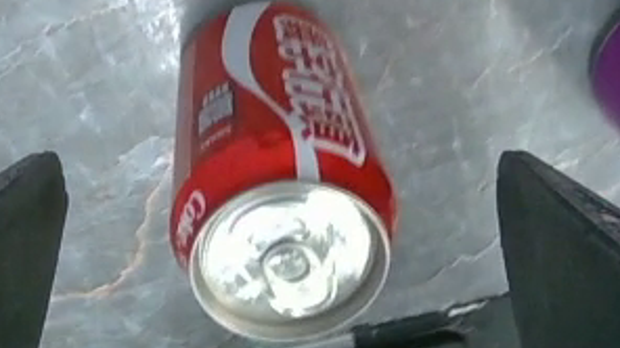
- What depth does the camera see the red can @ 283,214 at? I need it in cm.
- 21.2 centimetres or so.
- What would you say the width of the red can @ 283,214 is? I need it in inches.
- Just about 2.3 inches.
